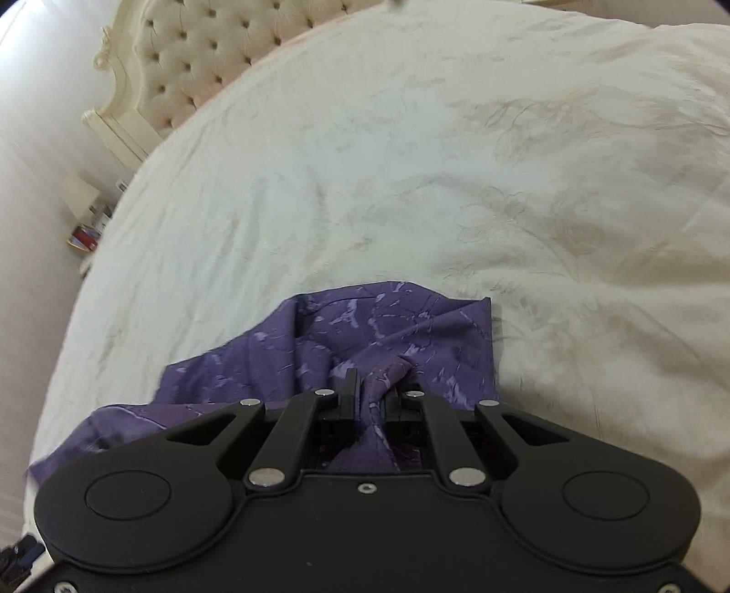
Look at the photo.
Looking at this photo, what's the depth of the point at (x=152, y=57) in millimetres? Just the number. 868
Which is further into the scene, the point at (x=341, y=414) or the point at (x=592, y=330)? point at (x=592, y=330)
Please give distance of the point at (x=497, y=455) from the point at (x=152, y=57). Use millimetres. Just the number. 1595
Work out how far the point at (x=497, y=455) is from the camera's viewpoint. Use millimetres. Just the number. 70
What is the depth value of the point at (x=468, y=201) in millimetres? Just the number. 289
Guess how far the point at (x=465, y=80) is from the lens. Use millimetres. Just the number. 390
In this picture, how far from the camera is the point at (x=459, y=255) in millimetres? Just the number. 276
